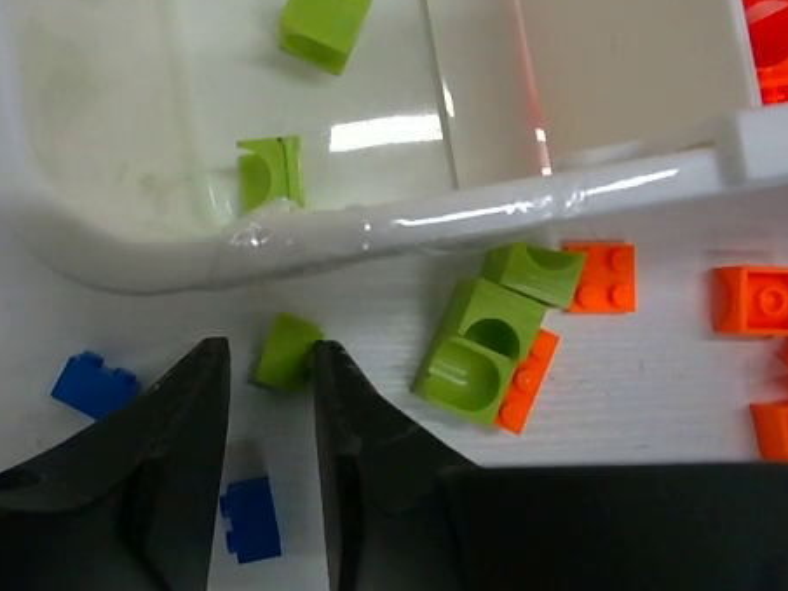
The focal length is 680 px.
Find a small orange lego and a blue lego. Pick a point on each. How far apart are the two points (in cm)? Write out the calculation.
Small orange lego: pixel (607, 288), depth ≈ 15.7 cm
Blue lego: pixel (96, 391), depth ≈ 14.5 cm
Offset across the image ≈ 11.6 cm
Depth offset = 15.7 - 14.5 = 1.2 cm
Straight-line distance = sqrt(offset across the image^2 + depth offset^2) = sqrt(11.6^2 + 1.2^2) = 11.7 cm
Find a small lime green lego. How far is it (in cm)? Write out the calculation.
Position in the image: (325, 13)
Edges: (287, 6), (357, 37)
Apparent span = sqrt((357 - 287)^2 + (37 - 6)^2) = 77 px
True span ≈ 1.6 cm
Depth = focal length * true span / apparent span = 680 * 1.6 / 77 = 14.1 cm
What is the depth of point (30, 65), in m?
0.07
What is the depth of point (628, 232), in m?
0.16
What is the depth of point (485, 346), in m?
0.15
